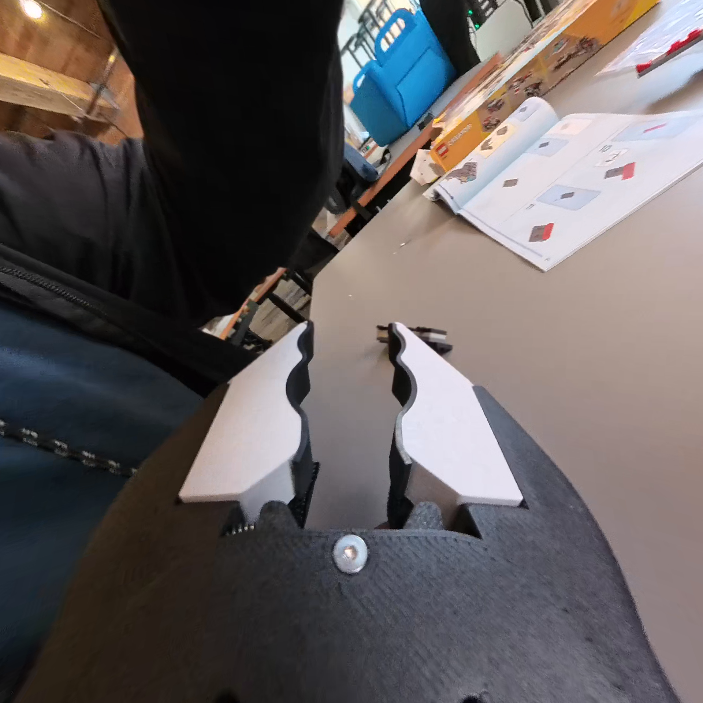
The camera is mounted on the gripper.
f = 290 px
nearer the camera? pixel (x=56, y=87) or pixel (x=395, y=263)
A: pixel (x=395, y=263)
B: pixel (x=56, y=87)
A
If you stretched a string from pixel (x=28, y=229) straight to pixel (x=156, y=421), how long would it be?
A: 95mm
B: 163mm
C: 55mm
B
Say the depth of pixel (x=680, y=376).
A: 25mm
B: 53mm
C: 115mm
C
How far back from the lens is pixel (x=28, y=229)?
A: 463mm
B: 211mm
B
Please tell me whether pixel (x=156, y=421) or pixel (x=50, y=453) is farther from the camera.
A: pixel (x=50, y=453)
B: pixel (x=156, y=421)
B
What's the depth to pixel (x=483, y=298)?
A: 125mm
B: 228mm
B
